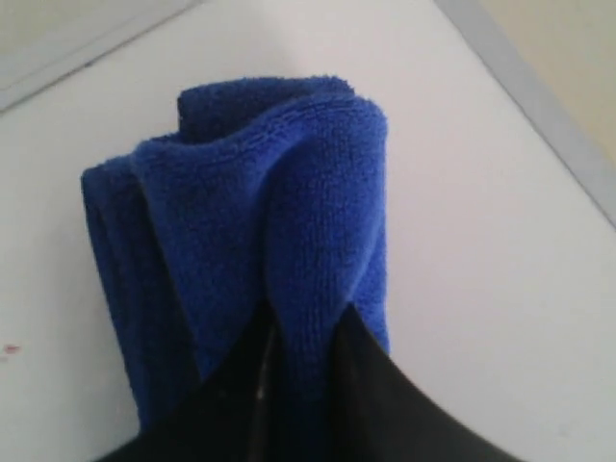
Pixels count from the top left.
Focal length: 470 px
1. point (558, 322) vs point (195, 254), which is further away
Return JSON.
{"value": "point (558, 322)"}
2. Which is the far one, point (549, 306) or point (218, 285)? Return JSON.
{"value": "point (549, 306)"}
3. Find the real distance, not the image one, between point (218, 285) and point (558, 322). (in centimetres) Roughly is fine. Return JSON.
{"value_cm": 13}
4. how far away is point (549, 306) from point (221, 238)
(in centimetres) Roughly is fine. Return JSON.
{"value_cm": 12}
